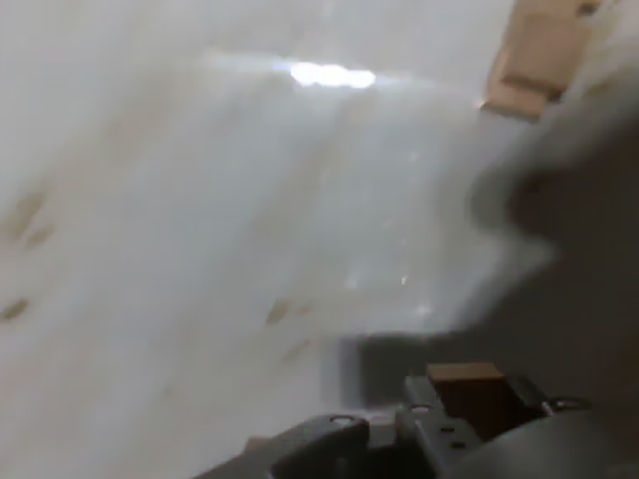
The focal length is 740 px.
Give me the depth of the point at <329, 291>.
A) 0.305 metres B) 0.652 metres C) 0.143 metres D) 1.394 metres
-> A
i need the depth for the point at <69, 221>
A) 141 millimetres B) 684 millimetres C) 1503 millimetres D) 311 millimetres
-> D
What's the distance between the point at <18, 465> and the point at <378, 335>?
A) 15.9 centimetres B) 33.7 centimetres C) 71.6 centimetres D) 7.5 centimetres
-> A
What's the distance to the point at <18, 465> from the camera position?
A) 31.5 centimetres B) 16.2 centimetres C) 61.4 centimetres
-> A
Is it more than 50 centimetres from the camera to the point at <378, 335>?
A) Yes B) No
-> B
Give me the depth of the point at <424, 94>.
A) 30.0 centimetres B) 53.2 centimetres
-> A
